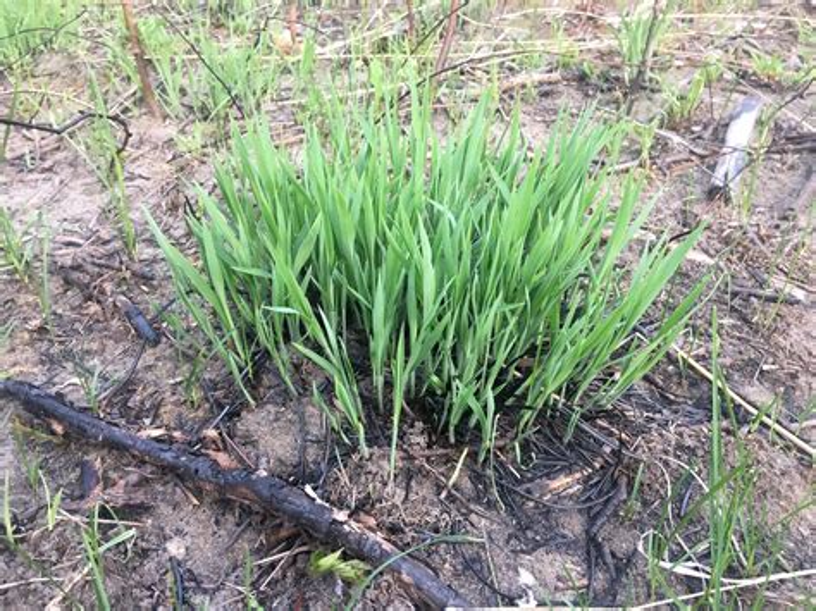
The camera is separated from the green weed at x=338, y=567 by 0.78 metres.
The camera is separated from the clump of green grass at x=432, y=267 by 0.82 metres.
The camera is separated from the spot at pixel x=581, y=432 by 0.89 metres.
